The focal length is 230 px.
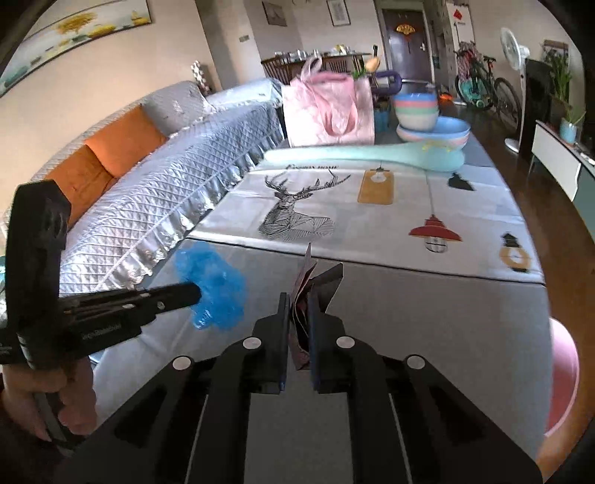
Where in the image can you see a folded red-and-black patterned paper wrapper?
[316, 277]

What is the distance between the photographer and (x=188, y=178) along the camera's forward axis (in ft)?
3.054

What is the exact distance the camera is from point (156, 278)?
32.8 cm

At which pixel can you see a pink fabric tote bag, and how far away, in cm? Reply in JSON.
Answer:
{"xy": [329, 108], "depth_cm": 39.3}

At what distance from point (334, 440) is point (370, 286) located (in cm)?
16.5

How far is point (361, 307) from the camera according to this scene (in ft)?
0.745

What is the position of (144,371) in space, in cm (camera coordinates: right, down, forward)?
(-19.6, 16.2, 21.1)

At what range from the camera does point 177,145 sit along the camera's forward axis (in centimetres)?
104.5

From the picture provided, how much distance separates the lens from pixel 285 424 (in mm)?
157

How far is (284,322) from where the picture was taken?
0.093 meters

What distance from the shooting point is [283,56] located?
246.9cm

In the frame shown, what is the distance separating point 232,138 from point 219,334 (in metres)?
1.177

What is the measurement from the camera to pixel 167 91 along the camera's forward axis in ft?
4.235

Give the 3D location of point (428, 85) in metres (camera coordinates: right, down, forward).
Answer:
(2.689, -3.264, 3.272)

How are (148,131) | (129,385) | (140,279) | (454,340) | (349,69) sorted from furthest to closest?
(349,69) > (148,131) > (140,279) > (129,385) > (454,340)

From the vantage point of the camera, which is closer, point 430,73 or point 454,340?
point 454,340

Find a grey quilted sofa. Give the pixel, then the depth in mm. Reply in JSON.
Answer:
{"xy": [179, 179], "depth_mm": 884}

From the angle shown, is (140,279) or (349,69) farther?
(349,69)

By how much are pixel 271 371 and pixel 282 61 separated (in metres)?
3.622

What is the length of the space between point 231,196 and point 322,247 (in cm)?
25.6
